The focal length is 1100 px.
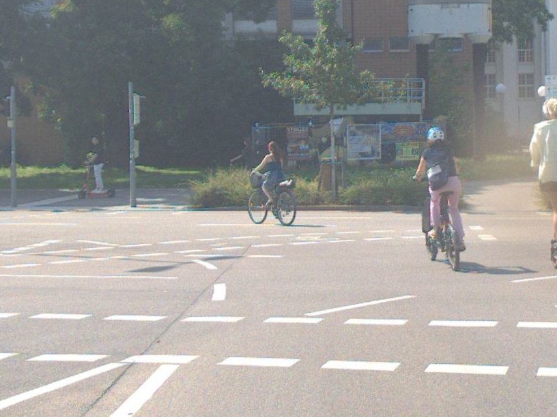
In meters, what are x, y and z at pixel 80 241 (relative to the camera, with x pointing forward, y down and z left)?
(19.09, 0.52, 3.31)

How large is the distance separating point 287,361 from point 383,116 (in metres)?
33.7

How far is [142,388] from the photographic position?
6714 mm

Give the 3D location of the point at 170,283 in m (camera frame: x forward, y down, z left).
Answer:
(12.12, 0.77, 1.15)

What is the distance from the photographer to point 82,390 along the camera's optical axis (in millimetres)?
6667

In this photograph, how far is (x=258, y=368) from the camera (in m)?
7.16

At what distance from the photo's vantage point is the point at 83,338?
8.55 metres

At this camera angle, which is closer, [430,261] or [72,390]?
[72,390]

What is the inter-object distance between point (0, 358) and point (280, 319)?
2260mm

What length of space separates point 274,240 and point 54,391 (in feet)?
37.6

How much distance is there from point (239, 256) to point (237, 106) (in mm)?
33104

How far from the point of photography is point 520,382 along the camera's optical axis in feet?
21.4

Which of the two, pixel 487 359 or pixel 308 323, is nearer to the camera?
pixel 487 359

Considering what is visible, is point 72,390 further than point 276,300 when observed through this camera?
No

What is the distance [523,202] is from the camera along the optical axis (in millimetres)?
28928

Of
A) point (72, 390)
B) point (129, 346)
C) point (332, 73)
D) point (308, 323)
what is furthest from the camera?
point (332, 73)

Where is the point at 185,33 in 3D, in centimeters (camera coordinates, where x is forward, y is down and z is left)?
(4148, -623, 346)

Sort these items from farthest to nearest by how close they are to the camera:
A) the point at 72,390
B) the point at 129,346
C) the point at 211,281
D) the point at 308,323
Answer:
the point at 211,281
the point at 308,323
the point at 129,346
the point at 72,390

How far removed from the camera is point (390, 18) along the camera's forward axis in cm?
6732

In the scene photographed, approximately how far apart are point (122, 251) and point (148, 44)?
1022 inches

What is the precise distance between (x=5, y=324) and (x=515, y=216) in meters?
16.5

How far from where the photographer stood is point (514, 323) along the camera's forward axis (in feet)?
28.3

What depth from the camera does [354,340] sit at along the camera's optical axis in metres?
8.04
